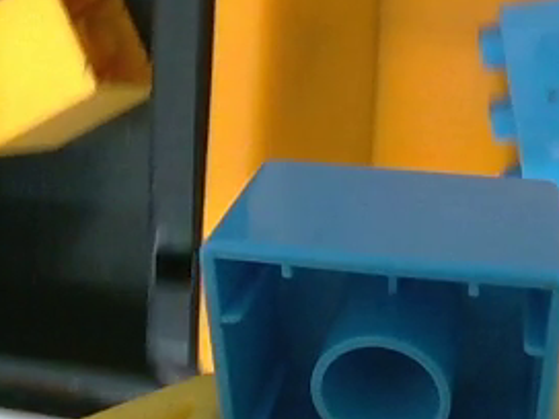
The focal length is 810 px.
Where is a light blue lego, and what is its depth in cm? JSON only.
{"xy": [387, 305], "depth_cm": 7.4}
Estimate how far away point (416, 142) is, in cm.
20.3
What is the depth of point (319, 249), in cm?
6.9
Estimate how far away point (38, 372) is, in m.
0.185
